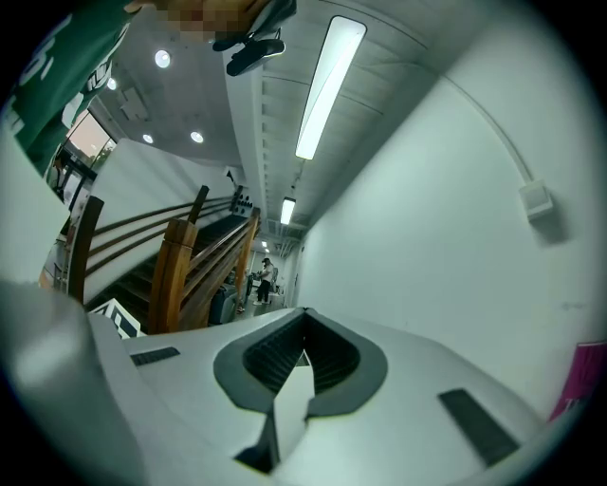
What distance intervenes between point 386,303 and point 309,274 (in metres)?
1.78

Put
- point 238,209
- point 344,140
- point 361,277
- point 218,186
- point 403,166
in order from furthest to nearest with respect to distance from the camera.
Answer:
point 238,209 → point 218,186 → point 344,140 → point 361,277 → point 403,166

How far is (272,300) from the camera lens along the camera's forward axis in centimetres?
386.0

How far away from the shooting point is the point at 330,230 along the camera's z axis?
1.80 m

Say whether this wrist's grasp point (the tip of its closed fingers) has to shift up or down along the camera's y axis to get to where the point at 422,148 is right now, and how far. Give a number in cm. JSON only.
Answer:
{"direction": "up", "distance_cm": 52.8}

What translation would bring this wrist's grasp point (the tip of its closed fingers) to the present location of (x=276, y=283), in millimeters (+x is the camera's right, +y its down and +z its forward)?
(-803, 1184, 3829)

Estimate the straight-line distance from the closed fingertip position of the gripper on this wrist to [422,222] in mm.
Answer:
691

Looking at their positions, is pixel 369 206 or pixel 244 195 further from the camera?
pixel 244 195

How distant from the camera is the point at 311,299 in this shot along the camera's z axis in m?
1.93

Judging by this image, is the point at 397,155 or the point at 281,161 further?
the point at 281,161

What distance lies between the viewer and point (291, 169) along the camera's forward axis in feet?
6.36

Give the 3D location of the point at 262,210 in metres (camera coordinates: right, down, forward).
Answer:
(-0.957, -0.676, 3.092)

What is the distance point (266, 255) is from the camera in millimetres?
3891

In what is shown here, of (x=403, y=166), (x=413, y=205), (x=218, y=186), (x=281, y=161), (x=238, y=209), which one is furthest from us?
(x=238, y=209)

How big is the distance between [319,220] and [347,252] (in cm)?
138.6

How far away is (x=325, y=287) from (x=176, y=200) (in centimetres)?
287.7

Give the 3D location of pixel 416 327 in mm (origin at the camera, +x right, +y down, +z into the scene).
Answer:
(444, 344, 424)

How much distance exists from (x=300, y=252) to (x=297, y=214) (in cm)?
99.2

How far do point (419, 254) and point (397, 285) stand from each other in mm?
180

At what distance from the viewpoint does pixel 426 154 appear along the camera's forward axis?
0.51 meters

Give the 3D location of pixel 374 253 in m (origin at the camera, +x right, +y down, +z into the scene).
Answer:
(0.437, 0.086, 0.841)

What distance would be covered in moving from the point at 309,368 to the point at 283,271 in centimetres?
357.9

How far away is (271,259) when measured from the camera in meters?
3.93

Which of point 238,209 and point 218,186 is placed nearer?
point 218,186

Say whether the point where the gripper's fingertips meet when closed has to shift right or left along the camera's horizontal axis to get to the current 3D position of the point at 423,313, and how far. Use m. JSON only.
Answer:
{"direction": "right", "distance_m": 0.467}

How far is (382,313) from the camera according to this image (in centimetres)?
63.5

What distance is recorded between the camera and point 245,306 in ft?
10.25
